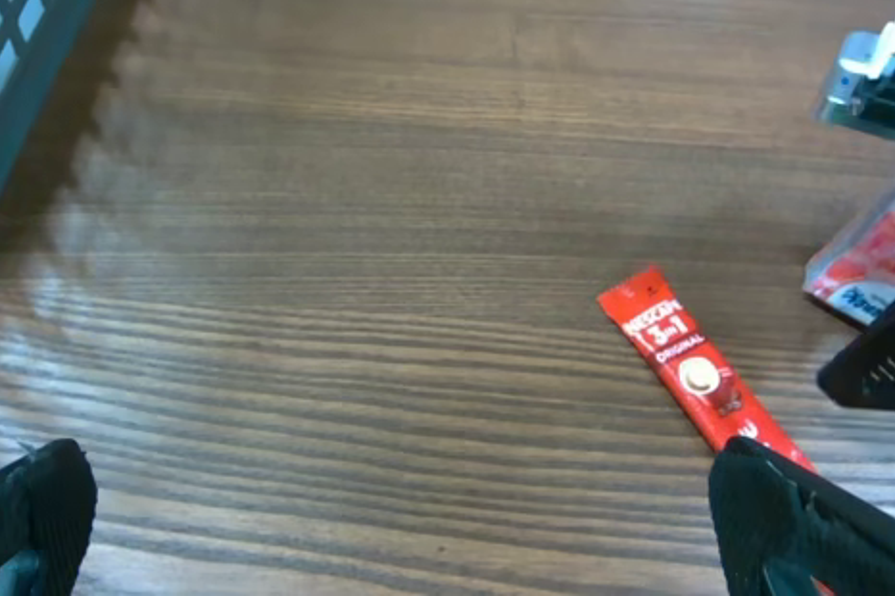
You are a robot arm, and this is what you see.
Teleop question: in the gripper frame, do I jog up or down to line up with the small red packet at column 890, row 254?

Down.

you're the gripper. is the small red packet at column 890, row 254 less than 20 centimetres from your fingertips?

No.

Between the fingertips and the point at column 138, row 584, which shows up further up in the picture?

The fingertips.

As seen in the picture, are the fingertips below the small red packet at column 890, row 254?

Yes.

